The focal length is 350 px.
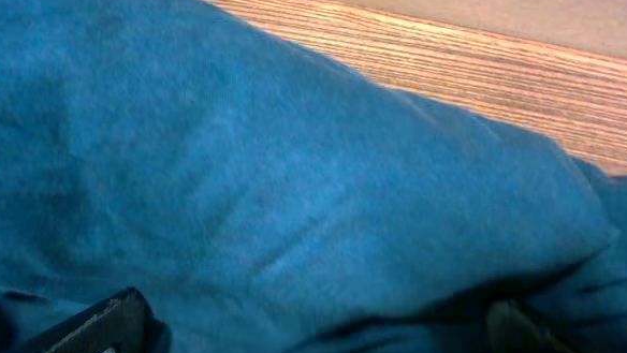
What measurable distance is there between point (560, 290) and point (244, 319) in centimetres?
8.3

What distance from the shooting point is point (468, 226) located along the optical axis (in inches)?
3.27

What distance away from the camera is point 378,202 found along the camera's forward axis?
0.085 m

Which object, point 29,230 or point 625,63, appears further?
point 625,63

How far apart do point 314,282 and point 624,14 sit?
186 millimetres

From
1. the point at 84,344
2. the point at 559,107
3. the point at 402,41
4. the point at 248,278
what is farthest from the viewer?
the point at 402,41

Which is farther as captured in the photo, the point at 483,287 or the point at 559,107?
the point at 559,107

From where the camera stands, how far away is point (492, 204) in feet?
0.272

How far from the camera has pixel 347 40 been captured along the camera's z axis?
19.7 cm

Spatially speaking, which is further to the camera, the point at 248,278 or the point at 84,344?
the point at 248,278

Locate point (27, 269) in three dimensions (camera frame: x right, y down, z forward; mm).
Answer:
(-83, 27, 100)

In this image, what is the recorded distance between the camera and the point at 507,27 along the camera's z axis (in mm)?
183

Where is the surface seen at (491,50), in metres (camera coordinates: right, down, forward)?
(0.096, -0.067, 0.186)

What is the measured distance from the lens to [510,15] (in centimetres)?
17.6

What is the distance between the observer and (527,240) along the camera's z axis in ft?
0.270

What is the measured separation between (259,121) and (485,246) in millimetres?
65

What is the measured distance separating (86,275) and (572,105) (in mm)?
216

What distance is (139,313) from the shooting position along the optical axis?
0.303 feet

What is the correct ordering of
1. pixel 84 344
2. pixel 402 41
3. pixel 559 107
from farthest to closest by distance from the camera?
1. pixel 402 41
2. pixel 559 107
3. pixel 84 344

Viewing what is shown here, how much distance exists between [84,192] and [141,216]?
0.019 meters

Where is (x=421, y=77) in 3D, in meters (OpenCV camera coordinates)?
(0.057, -0.052, 0.183)

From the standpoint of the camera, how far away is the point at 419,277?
8.5 cm
